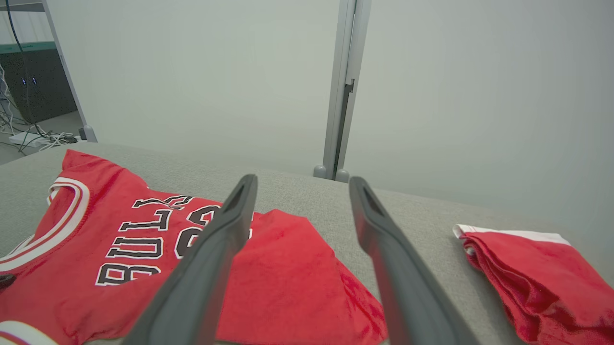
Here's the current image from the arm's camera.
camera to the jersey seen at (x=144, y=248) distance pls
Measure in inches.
9.7 in
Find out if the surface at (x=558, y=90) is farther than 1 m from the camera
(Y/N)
N
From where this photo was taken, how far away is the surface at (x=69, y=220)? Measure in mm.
260 mm
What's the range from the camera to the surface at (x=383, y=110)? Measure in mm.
607 mm
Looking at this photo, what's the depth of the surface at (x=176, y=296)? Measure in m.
0.056 m
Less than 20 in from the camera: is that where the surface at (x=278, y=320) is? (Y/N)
Y
